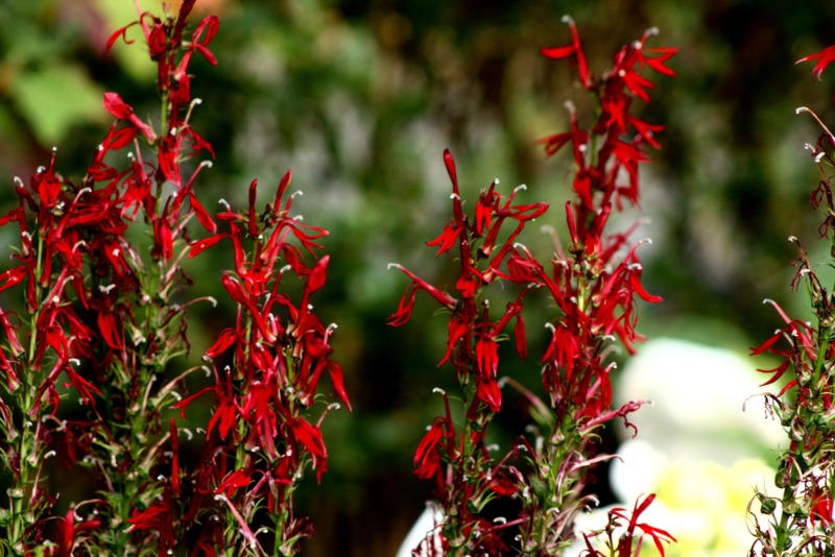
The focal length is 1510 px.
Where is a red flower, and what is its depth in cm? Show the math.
Pixel: (126, 114)
Endpoints: (104, 95), (156, 139)
Apparent size = √((156 − 104)² + (139 − 95)²) = 68 px
True size ≈ 3.2 cm
Depth = focal length × true size / apparent size = 1510 × 3.2 / 68 = 71.1 cm
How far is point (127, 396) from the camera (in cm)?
71.2
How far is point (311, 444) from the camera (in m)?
0.68
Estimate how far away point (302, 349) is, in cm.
69.0
